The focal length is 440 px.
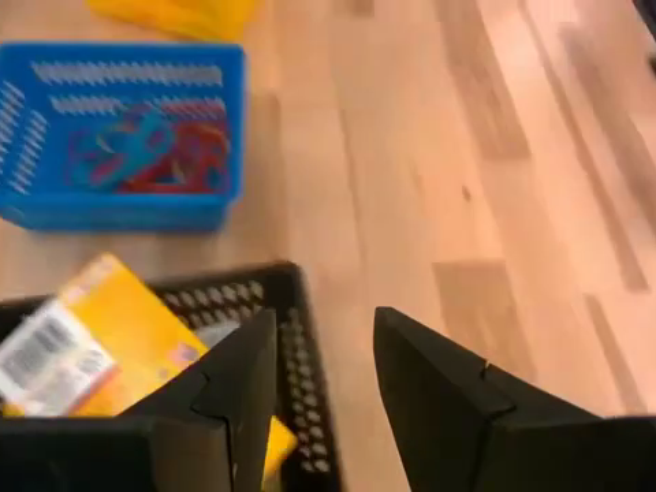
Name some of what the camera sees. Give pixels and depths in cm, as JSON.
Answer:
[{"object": "yellow card packet", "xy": [103, 358], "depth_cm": 17.5}, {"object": "black bin", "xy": [301, 358], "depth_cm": 20.7}]

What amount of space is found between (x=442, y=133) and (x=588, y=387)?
187 mm

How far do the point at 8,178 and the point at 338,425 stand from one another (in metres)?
0.24

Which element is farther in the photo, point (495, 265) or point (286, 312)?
point (495, 265)

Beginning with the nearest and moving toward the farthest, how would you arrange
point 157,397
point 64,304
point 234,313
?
point 157,397, point 64,304, point 234,313

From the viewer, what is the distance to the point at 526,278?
0.28 metres

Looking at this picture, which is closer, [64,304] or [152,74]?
[64,304]

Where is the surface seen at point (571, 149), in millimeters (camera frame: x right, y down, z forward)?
(175, -70, 335)

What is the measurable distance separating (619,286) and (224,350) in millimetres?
291

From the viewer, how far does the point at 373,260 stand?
279 mm

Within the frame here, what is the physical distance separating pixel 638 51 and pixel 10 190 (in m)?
0.49

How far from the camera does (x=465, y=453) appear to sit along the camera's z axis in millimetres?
65

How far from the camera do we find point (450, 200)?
30.5 cm

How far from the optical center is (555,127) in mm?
342

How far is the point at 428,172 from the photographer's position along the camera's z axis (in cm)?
31.3

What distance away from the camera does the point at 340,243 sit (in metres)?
0.28

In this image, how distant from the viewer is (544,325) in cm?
27.2

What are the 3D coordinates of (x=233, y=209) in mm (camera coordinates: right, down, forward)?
(-62, -23, 284)
